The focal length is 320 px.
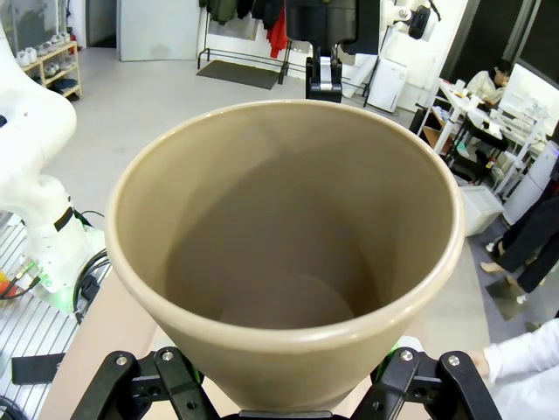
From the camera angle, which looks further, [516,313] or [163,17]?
[163,17]

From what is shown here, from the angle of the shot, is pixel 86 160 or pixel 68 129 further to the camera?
pixel 86 160

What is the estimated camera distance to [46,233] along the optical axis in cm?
49.0

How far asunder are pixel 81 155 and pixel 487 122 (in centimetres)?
314.8

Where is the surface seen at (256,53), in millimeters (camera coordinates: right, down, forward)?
(-326, -1992, 3505)

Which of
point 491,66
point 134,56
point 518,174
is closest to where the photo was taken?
point 518,174

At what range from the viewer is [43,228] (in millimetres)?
481

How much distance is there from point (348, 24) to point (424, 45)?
12.027 feet

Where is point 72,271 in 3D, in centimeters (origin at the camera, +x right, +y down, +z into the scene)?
(-46.0, 11.8, 57.8)

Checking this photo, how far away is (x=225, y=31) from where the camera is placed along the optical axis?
3.299 m

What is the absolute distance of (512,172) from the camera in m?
2.249

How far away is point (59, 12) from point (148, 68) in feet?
4.414

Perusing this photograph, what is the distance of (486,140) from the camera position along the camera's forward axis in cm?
199.2

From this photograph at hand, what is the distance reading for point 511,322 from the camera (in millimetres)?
1615

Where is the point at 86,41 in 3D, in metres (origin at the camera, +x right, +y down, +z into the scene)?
(-2.987, -2.665, 3.612)

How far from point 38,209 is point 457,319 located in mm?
1951

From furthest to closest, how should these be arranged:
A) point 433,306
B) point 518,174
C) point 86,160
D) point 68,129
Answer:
point 518,174 > point 86,160 > point 433,306 > point 68,129

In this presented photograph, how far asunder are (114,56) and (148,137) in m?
2.340

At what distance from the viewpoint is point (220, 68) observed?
3479 millimetres

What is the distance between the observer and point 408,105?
3.648 m

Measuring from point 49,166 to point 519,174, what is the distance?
12.867 ft

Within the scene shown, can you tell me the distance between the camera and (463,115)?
2.193 metres

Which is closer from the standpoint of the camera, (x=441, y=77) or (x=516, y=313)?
(x=516, y=313)
